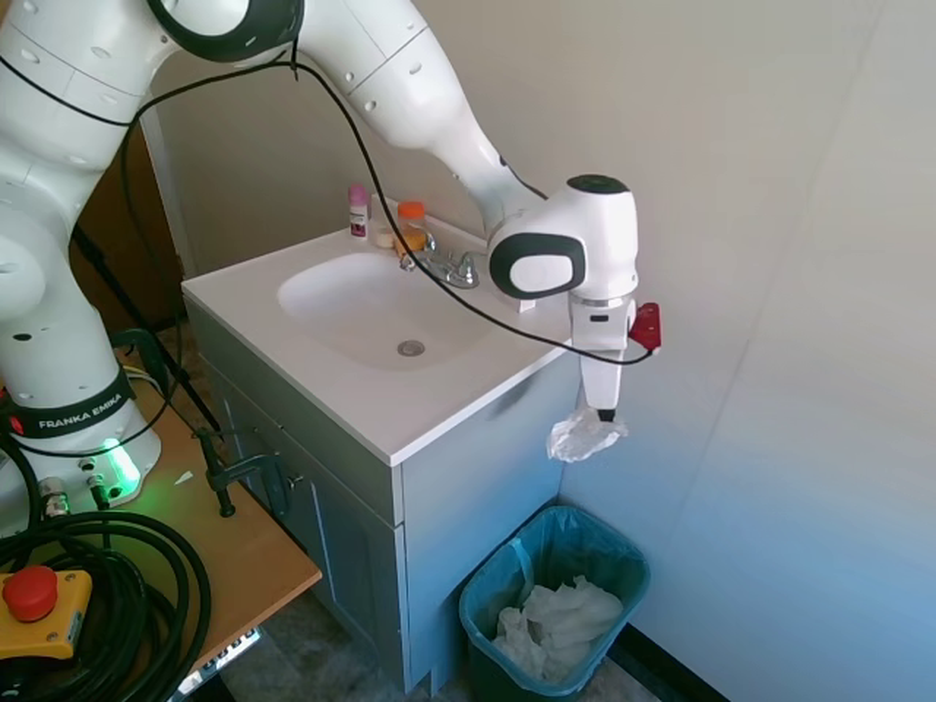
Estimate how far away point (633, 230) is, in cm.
64.6
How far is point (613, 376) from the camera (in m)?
0.666
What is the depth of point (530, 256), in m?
0.628
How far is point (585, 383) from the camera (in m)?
0.680
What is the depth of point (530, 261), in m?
0.631
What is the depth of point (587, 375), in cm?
67.4
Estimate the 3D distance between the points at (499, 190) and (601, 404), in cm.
29.3
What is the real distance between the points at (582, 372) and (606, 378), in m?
0.028
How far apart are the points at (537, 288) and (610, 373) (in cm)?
13.1
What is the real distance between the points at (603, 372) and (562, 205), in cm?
19.6
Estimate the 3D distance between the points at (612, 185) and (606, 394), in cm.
23.8
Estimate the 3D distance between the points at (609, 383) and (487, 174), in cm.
29.2
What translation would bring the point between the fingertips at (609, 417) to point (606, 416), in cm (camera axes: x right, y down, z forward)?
-0.7, -0.3, -1.2
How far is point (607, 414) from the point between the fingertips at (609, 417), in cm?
1.7
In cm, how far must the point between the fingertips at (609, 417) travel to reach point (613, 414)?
1.9
